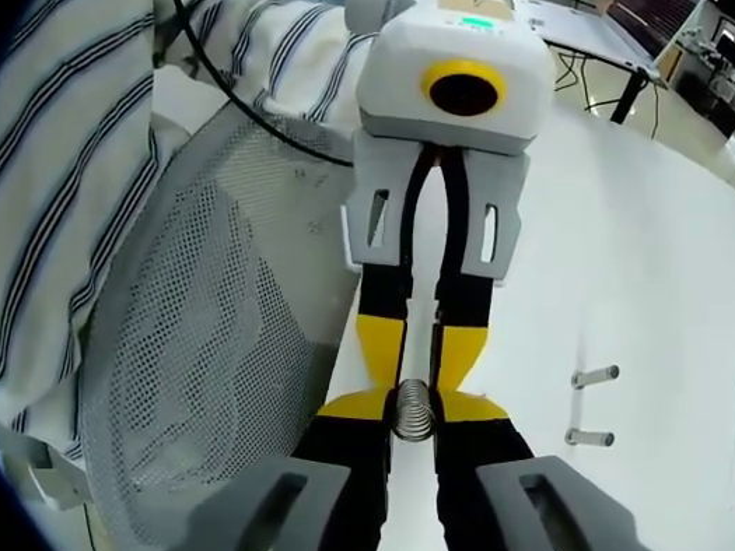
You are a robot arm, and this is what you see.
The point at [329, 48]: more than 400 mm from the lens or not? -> no
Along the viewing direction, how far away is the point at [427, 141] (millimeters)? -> About 123 mm from the camera.
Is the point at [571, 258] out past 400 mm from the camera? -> no
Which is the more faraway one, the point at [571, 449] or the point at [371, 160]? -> Probably the point at [571, 449].
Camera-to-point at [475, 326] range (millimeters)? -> I'd say 122 mm.
